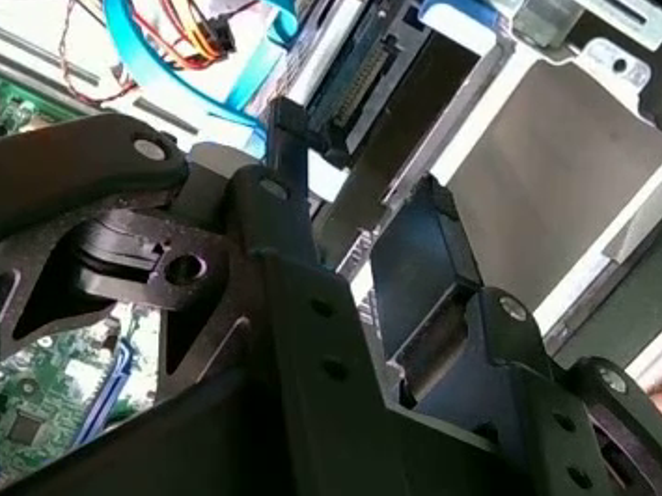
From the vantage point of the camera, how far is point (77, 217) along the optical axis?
0.093 metres

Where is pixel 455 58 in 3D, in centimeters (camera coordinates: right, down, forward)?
(2.8, -4.3, 16.7)

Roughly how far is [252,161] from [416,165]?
6.2cm

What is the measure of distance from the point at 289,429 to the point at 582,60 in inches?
4.88

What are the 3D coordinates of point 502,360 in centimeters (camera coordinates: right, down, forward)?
(2.5, 1.7, 11.0)

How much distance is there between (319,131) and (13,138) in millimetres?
87

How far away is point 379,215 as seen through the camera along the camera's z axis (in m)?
0.186

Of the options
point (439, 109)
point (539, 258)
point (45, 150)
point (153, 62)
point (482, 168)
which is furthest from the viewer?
point (482, 168)

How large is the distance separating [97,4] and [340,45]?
3.90 inches

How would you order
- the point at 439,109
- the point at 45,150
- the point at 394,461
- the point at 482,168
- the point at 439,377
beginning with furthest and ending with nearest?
the point at 482,168
the point at 439,109
the point at 439,377
the point at 45,150
the point at 394,461

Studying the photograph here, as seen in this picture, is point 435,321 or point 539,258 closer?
point 435,321

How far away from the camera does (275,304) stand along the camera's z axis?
8.7 centimetres

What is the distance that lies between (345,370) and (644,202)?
0.380 feet

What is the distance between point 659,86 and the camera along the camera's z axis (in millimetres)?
161

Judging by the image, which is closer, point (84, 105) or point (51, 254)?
point (51, 254)

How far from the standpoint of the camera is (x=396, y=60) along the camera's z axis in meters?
0.167

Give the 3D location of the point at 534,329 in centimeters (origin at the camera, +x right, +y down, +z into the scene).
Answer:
(3.4, 1.3, 12.4)

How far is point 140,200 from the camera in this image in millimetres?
104

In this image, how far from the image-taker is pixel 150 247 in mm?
106

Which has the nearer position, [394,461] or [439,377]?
[394,461]

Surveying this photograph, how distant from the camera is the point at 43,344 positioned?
1.204ft

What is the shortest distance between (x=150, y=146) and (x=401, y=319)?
0.189 feet

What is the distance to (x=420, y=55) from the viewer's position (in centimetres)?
16.6
